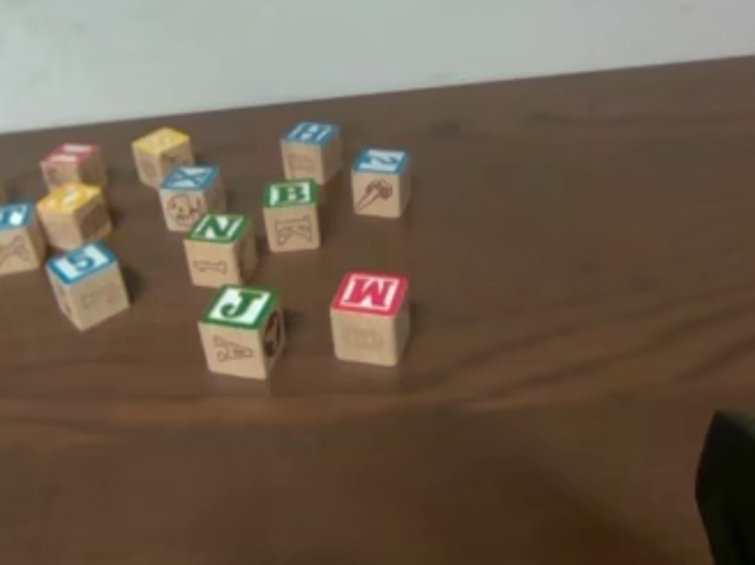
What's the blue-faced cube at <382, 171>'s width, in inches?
1.3 in
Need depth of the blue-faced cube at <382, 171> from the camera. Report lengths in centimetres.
43.8 cm
